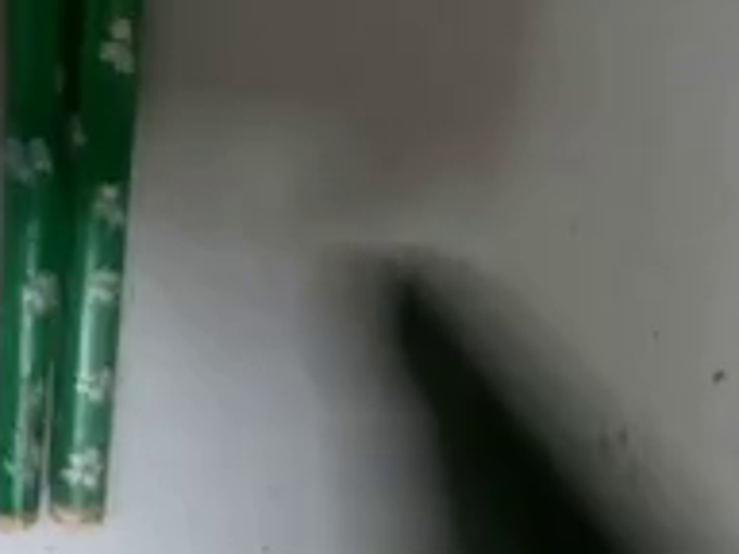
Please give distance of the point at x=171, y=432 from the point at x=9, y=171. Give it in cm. 4.1
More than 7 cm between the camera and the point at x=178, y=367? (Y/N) Y
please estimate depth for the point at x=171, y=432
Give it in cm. 15.2
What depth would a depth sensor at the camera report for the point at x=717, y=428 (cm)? 16.4
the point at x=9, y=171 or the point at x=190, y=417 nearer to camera point at x=9, y=171
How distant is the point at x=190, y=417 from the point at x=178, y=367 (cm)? 0.7
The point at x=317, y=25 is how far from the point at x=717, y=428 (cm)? 7.0
